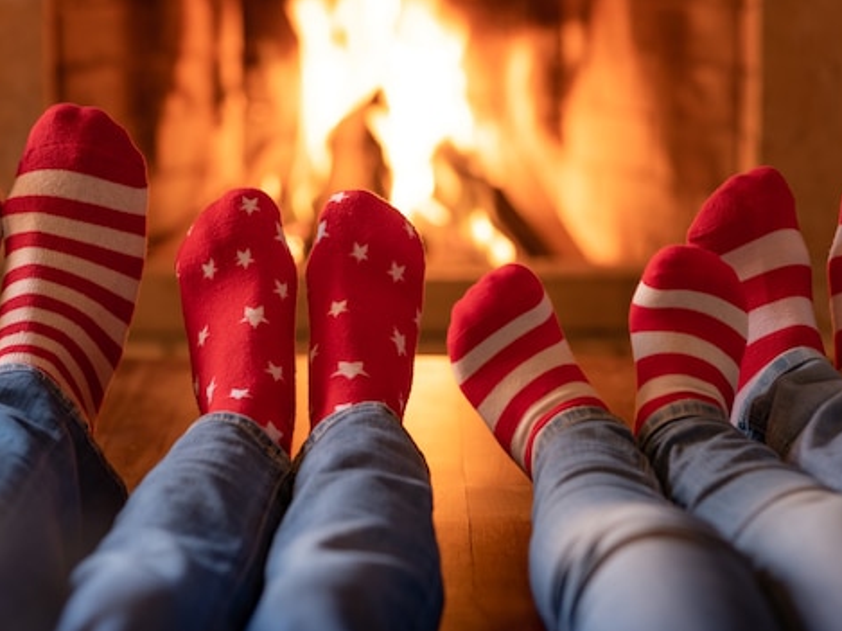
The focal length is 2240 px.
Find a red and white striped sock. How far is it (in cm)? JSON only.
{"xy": [70, 252], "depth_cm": 156.8}
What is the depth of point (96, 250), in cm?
158.1
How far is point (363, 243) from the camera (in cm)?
158.5
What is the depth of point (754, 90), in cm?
207.1
